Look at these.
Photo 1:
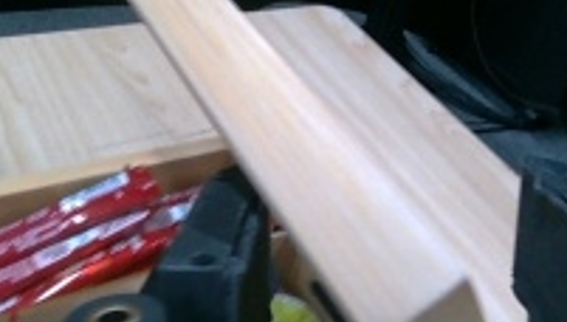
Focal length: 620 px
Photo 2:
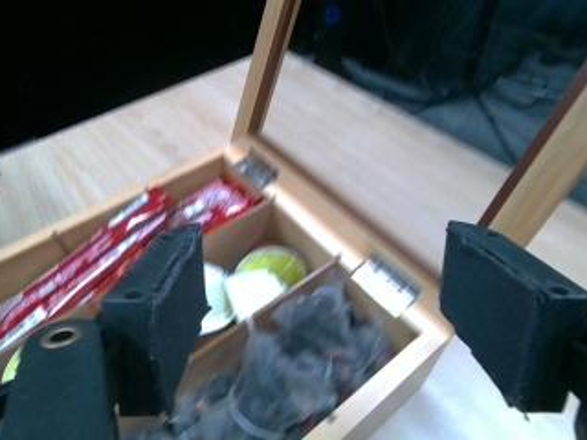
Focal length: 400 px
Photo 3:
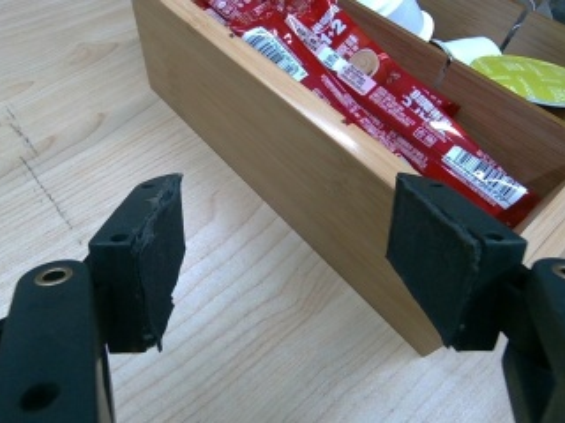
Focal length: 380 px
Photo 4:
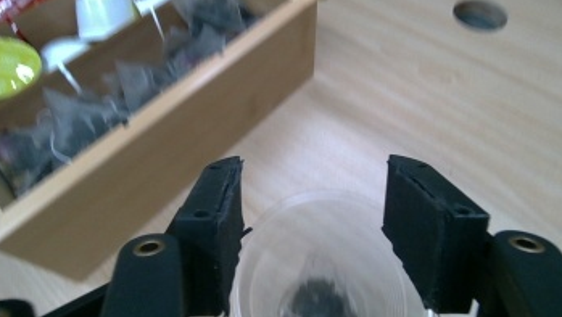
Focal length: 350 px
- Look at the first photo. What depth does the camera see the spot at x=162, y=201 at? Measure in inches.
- 13.4 inches
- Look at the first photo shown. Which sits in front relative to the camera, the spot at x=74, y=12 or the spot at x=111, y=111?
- the spot at x=111, y=111
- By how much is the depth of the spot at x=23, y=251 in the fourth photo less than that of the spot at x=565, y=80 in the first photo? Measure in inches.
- 54.5 inches
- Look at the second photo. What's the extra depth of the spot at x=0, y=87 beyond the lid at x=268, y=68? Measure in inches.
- 34.3 inches
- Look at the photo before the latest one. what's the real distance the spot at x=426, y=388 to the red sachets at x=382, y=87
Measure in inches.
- 5.3 inches
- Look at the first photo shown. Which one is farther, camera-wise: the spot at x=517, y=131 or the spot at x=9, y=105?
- the spot at x=517, y=131
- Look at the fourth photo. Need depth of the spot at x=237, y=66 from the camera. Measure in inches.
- 8.4 inches
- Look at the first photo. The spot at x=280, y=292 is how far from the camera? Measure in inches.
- 13.0 inches
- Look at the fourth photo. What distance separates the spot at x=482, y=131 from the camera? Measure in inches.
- 10.4 inches
